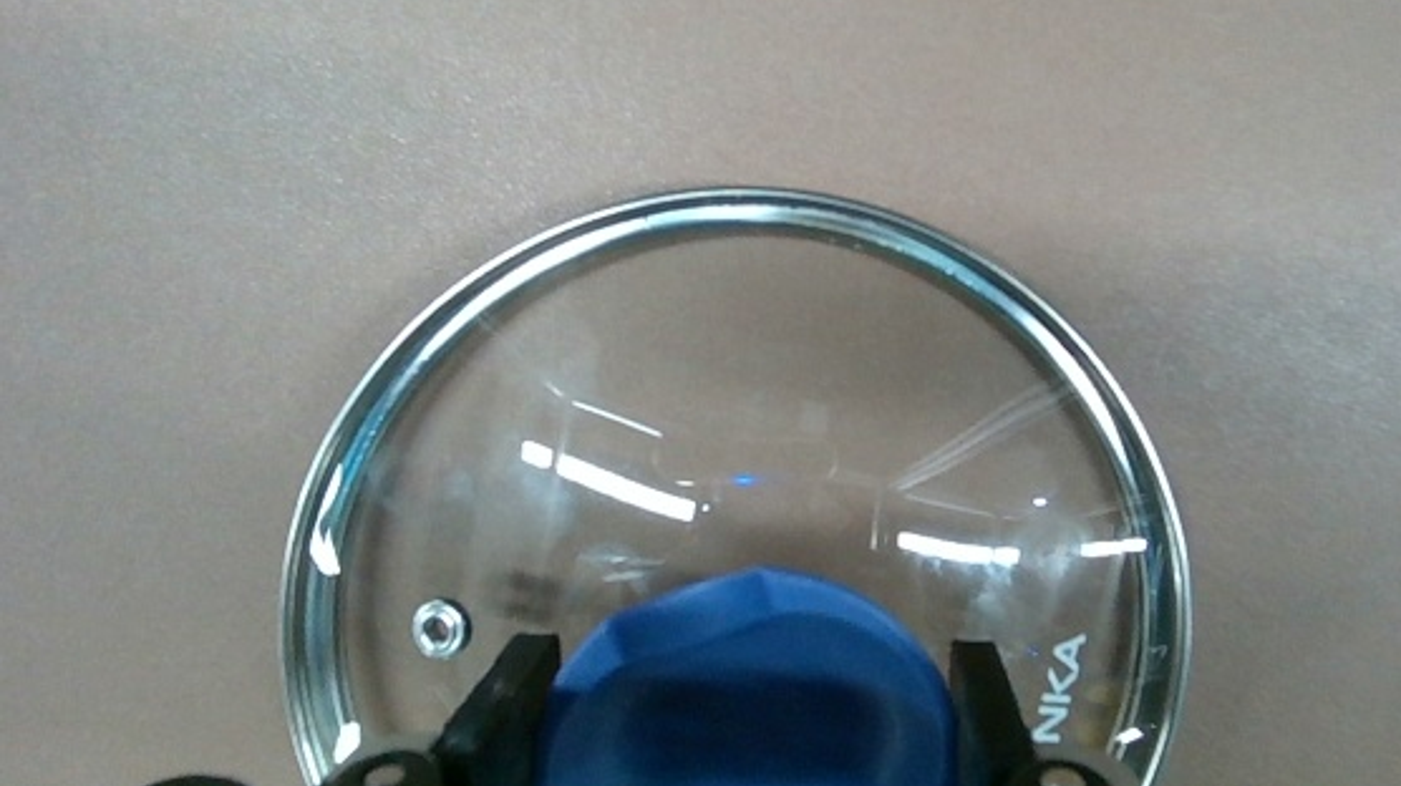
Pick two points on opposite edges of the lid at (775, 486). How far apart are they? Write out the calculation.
Actual size: about 16.0 cm
Opposite edges: (306, 485), (1165, 488)
Size in pixels = sqrt((1165 - 306)^2 + (488 - 485)^2) = 859 px
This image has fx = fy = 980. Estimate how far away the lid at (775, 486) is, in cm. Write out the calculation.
Depth = focal length * actual size / size in pixels = 980 * 16.0 / 859 = 18.3 cm
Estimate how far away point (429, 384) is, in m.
0.181
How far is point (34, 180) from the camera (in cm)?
18.4
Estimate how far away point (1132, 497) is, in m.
0.184
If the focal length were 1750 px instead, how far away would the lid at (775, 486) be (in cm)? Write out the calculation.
Depth = focal length * actual size / size in pixels = 1750 * 16.0 / 859 = 32.6 cm
